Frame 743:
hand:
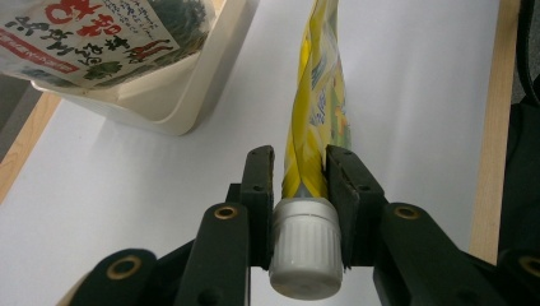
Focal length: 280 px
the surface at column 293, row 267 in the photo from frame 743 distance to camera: 0.075m
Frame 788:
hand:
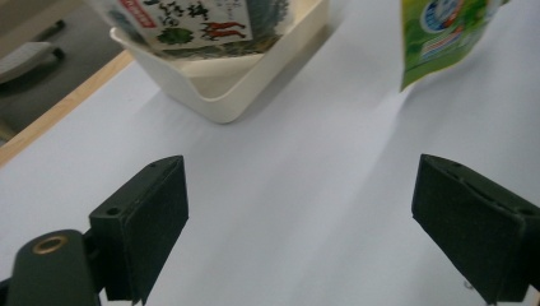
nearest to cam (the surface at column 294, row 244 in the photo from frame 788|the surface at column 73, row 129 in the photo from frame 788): the surface at column 294, row 244 in the photo from frame 788
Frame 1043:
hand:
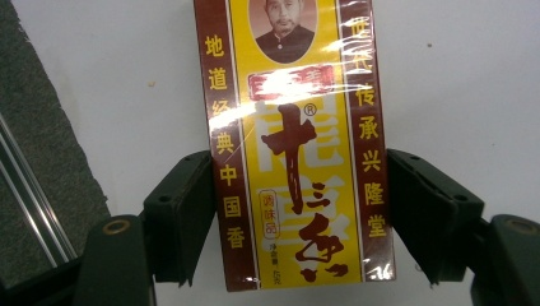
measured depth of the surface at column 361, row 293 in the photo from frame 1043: 0.119m
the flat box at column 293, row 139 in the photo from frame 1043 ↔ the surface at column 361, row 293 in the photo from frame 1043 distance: 0.078m
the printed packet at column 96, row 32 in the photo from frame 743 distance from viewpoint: 0.196m
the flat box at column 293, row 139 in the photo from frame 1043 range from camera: 0.092m
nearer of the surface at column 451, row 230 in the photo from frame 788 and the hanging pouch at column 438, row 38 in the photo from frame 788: the surface at column 451, row 230 in the photo from frame 788
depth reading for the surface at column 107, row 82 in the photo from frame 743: 0.272m
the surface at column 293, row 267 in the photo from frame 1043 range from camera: 0.094m
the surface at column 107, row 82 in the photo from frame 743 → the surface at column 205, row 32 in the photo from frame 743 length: 0.109m
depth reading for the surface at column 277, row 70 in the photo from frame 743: 0.316m
